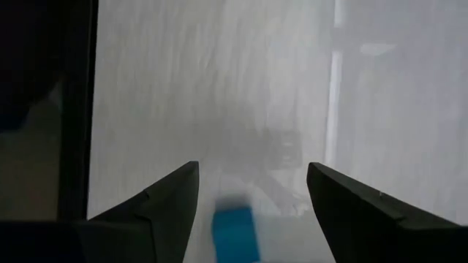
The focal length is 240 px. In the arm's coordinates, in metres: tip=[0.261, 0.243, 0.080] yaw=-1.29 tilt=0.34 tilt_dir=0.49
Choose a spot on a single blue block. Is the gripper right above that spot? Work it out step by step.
Single blue block: at (235, 231)
Spot straight below the gripper: (252, 151)
Offset right in the image ≈ -0.012 m
Offset up in the image ≈ -0.057 m
Image right, in the arm's axes = (cos(yaw), sin(yaw)) = (cos(-1.29), sin(-1.29)) = (0.277, -0.961)
Image up, in the arm's axes = (-sin(yaw), cos(yaw)) = (0.961, 0.277)
Move = offset right × image right + offset up × image up = -0.012 × (0.277, -0.961) + (-0.057) × (0.961, 0.277) = (-0.058, -0.004) m
New position = tip + move = (0.261, 0.243) + (-0.058, -0.004) = (0.203, 0.239) m
Distance to move = √((-0.058)² + (-0.004)²) = 0.058 m
Lined up (within 0.02 m)? 0.058 ≥ 0.02, so no
